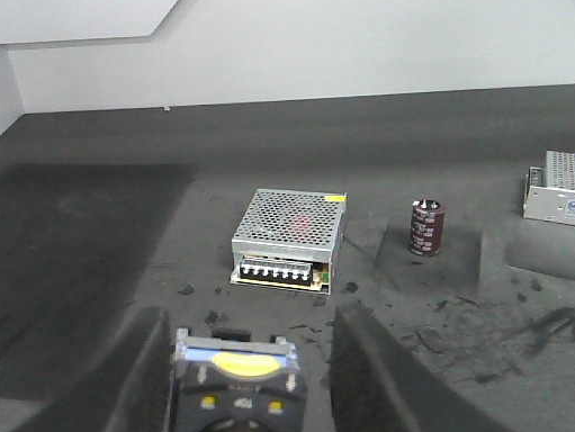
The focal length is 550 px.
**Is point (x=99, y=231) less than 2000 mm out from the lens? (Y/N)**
Y.

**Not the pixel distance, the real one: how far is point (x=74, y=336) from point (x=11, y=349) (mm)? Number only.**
52

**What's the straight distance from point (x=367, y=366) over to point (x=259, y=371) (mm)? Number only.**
29

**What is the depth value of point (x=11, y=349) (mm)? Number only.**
467

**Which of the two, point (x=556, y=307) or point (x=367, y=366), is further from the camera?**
point (x=556, y=307)

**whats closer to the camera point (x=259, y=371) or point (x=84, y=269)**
point (x=259, y=371)

